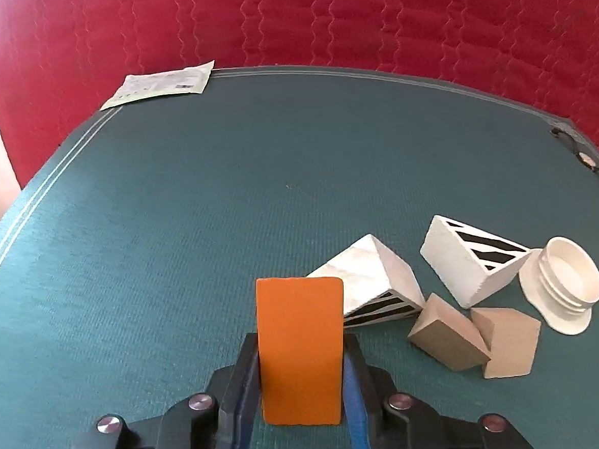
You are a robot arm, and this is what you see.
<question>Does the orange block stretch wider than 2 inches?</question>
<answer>no</answer>
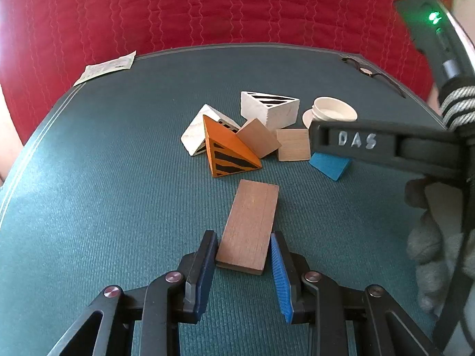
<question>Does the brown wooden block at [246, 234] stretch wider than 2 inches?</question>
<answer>no</answer>
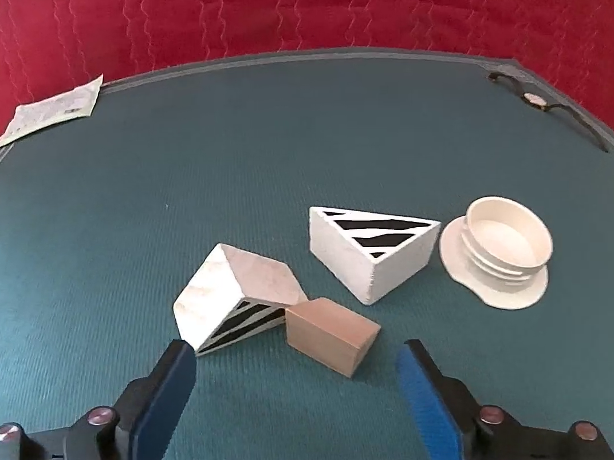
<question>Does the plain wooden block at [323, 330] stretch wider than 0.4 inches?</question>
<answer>yes</answer>
